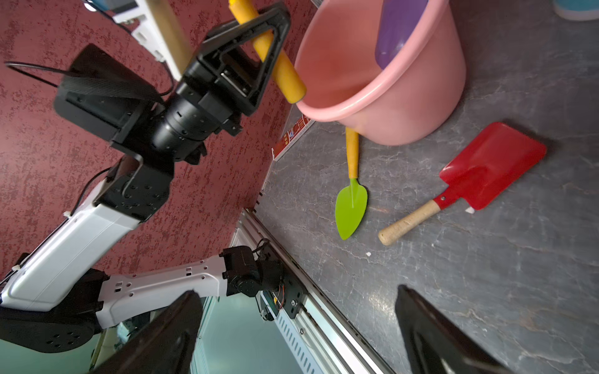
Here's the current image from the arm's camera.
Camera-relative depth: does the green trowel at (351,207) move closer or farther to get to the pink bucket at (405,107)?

closer

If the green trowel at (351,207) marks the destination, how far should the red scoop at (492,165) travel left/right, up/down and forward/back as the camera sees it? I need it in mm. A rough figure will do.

left: 138, down: 65 and forward: 149

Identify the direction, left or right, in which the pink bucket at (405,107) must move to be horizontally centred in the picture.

left

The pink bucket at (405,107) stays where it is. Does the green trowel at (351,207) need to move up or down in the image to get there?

up

